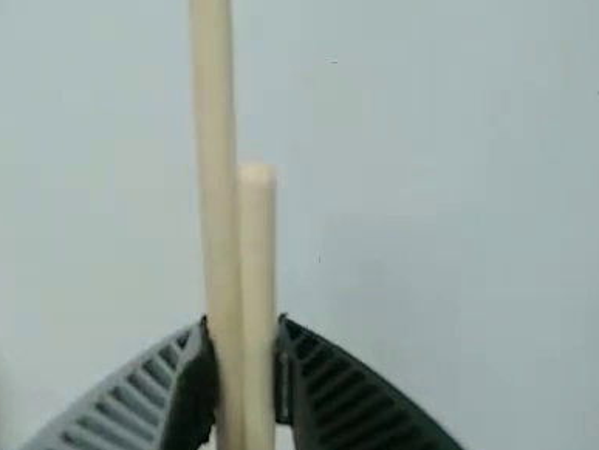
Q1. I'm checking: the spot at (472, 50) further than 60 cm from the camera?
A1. No.

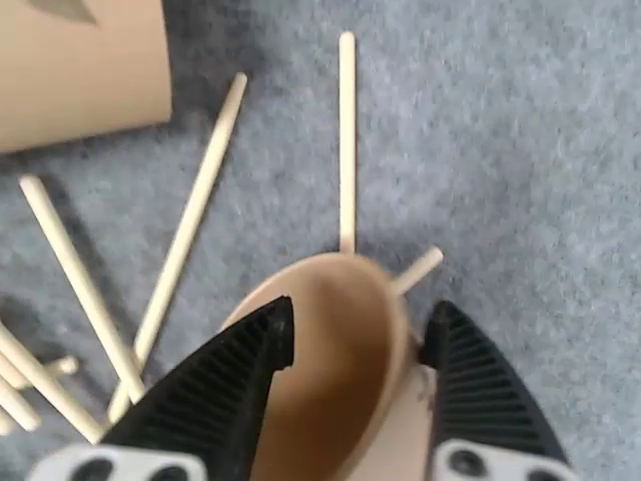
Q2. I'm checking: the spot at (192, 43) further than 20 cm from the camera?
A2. No.

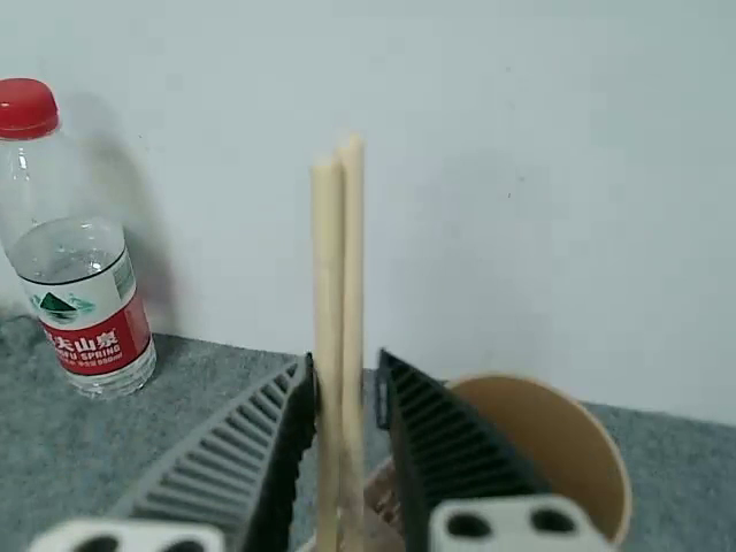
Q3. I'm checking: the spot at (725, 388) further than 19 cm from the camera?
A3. Yes.

